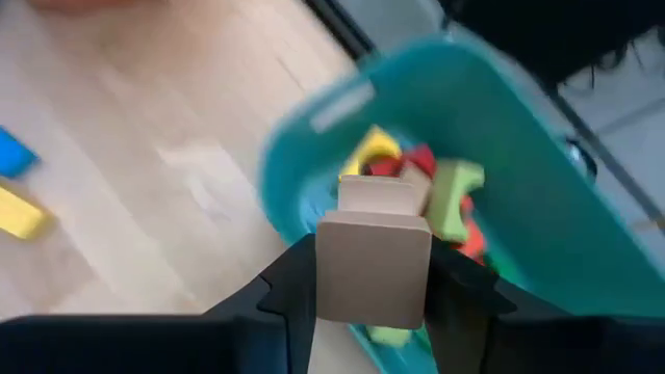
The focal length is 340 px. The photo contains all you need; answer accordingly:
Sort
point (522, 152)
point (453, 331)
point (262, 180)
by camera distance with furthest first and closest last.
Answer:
point (522, 152) > point (262, 180) > point (453, 331)

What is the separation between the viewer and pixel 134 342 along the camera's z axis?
1.42 inches

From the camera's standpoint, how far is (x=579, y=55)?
1.186m

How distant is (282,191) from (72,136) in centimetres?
19.6

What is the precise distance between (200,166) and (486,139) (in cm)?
24.4

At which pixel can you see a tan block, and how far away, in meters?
(372, 258), 0.090 meters

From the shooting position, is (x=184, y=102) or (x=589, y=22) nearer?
(x=184, y=102)

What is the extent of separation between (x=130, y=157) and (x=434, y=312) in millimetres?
293

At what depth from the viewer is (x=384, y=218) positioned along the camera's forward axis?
9.3 centimetres

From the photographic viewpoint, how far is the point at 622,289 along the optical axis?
0.805 feet

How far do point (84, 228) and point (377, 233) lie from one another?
0.284 m

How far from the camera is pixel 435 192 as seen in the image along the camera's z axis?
292 millimetres

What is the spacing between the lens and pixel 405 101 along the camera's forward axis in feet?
0.916

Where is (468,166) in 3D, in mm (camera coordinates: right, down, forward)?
(114, -17, 281)

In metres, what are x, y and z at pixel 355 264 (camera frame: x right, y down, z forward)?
(0.006, 0.021, 0.091)

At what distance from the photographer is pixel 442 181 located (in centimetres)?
28.8

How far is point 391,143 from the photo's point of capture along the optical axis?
30.1 cm

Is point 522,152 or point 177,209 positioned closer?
point 522,152
